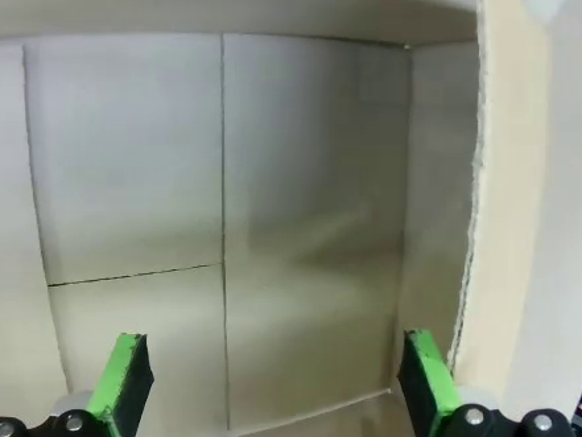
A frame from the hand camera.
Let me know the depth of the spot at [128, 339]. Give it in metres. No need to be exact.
~0.13 m.

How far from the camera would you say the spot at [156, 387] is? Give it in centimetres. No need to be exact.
~26 cm.

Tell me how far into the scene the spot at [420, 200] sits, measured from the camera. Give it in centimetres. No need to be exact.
~30 cm.

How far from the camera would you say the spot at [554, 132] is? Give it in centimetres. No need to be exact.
~37 cm.

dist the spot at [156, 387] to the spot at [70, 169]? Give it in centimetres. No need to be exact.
~13 cm.

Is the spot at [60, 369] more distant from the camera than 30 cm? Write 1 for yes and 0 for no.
0

